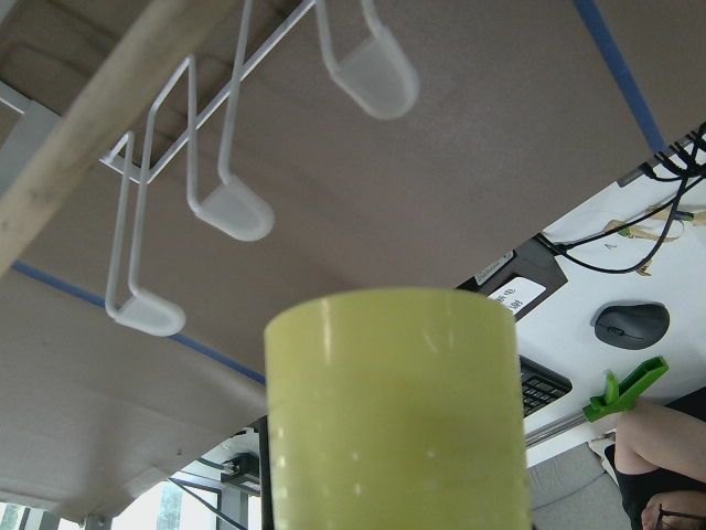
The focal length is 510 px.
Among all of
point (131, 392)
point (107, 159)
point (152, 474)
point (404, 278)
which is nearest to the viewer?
point (107, 159)

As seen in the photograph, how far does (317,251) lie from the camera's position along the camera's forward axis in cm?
40.6

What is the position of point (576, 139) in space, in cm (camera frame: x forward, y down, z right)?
(36.3, -8.8, 15.8)

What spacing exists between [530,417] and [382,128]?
706 mm

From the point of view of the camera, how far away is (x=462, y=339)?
0.356 feet

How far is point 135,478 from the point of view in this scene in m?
0.631

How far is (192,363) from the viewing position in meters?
0.486

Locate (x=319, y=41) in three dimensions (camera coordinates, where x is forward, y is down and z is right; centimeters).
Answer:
(29.3, -12.7, -2.0)

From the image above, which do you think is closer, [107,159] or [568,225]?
[107,159]

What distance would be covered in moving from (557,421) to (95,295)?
79.6 centimetres

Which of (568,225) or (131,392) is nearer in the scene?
(131,392)

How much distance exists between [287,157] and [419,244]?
0.135 meters

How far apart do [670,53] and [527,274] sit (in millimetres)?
239

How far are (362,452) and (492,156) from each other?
0.304 meters

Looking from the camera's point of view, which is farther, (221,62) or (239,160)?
(239,160)

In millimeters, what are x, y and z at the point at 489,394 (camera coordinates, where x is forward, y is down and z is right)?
(110, 28, 29)

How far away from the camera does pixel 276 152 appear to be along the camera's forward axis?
0.339 metres

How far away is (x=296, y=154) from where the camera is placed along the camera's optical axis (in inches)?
13.45

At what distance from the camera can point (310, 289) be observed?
43.5 centimetres

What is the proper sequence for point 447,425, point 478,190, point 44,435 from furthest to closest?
1. point 44,435
2. point 478,190
3. point 447,425

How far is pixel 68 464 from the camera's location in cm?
58.4

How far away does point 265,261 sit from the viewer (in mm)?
406
